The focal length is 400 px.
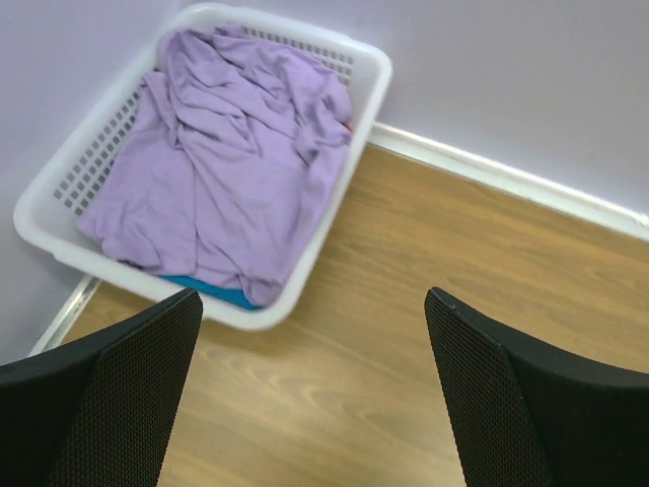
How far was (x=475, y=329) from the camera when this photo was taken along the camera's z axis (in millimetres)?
102

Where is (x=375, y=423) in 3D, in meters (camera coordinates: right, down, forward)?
(0.047, 0.168, 0.381)

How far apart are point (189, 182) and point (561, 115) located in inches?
16.39

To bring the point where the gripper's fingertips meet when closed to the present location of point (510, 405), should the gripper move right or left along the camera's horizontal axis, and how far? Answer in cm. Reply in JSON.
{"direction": "right", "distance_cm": 4.4}

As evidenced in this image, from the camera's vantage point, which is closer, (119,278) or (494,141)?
(119,278)

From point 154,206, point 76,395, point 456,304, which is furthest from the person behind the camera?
point 154,206

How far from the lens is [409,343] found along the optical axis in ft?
1.363

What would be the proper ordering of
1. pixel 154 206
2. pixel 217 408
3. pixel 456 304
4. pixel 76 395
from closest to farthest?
pixel 76 395, pixel 456 304, pixel 217 408, pixel 154 206

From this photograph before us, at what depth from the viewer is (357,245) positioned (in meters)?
0.460

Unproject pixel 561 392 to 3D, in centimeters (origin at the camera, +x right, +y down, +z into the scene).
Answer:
(3.8, 2.3, 6.3)

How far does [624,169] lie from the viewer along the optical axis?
463mm

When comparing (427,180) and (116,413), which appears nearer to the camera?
(116,413)

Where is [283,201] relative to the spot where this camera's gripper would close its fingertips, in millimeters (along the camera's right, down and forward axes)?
(-37, -63, 237)

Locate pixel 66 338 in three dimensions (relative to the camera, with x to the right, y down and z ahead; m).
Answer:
(-0.269, 0.092, 0.404)

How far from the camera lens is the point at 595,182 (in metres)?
0.492

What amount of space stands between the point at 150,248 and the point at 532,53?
42.8 cm

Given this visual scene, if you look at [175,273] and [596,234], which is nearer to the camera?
[175,273]

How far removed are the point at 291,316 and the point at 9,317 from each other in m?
0.279

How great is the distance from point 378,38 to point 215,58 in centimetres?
20.0

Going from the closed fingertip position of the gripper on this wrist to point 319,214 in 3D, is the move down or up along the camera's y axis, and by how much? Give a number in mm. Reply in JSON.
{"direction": "up", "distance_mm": 46}

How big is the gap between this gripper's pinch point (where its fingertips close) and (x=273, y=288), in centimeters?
21.4

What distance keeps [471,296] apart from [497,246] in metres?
0.076

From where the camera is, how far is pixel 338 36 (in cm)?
45.6

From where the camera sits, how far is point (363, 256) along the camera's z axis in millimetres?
455

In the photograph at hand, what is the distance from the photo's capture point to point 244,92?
446mm

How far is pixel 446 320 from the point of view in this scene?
0.125m

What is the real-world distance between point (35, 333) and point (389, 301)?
387 millimetres
